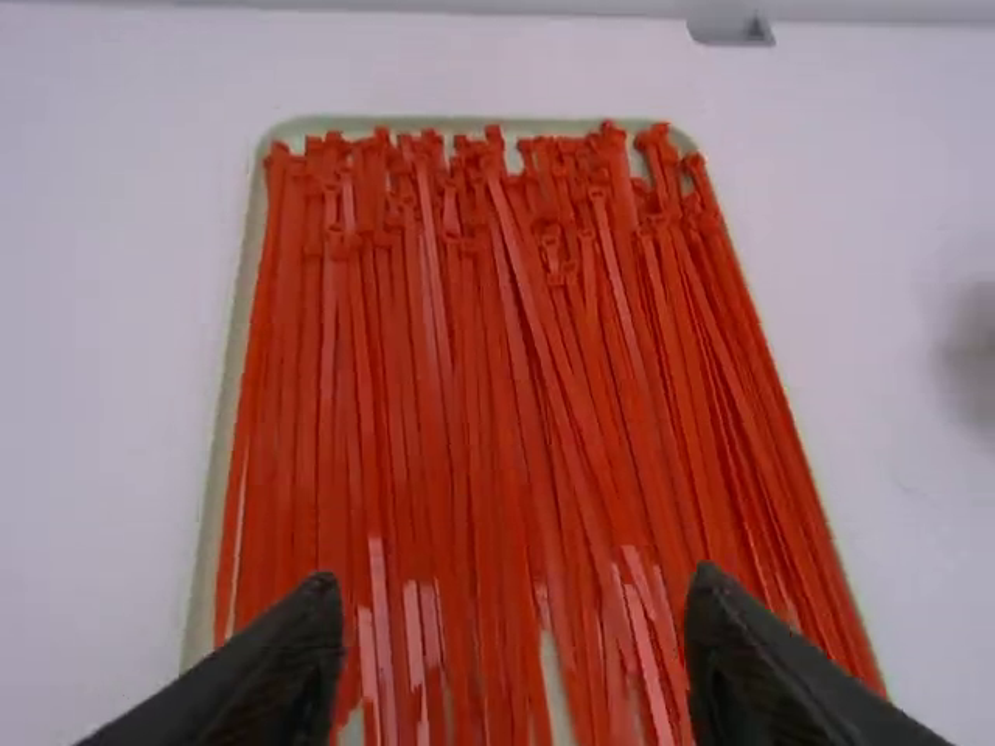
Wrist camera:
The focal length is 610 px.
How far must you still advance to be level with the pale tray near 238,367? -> 18.2 cm.
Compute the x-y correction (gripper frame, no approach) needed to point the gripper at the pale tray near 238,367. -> Left: 12.6 cm, down: 4.5 cm.
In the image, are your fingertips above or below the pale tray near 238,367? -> Below.
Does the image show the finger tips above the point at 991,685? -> Yes.
